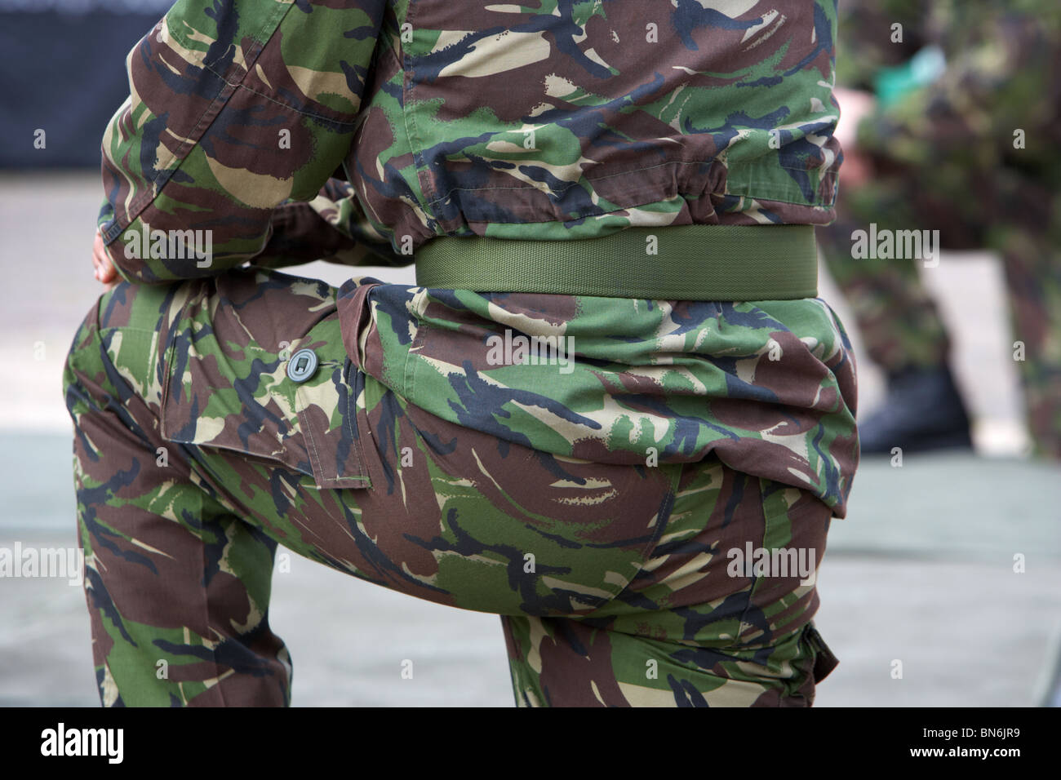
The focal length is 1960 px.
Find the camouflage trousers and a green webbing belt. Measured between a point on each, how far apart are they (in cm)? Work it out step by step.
Camouflage trousers: pixel (399, 525), depth ≈ 145.2 cm
Green webbing belt: pixel (635, 263), depth ≈ 141.5 cm
Difference across the image ≈ 25.7 cm
Depth difference = 145.2 - 141.5 = 3.7 cm
Straight-line distance = sqrt(difference across the image^2 + depth difference^2) = sqrt(25.7^2 + 3.7^2) = 26.0 cm
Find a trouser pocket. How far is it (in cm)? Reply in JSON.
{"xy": [264, 378], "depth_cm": 150.2}
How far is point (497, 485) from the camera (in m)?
1.425
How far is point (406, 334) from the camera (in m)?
1.451
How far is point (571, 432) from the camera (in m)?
1.401
